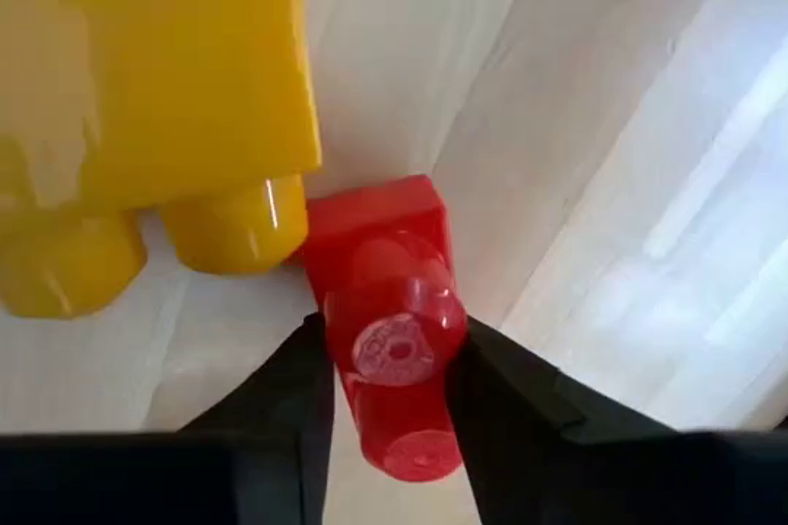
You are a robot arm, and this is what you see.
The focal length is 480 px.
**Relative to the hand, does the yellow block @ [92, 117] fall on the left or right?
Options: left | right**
left

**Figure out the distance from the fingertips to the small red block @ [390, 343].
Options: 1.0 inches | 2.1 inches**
1.0 inches

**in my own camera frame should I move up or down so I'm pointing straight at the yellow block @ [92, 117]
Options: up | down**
up

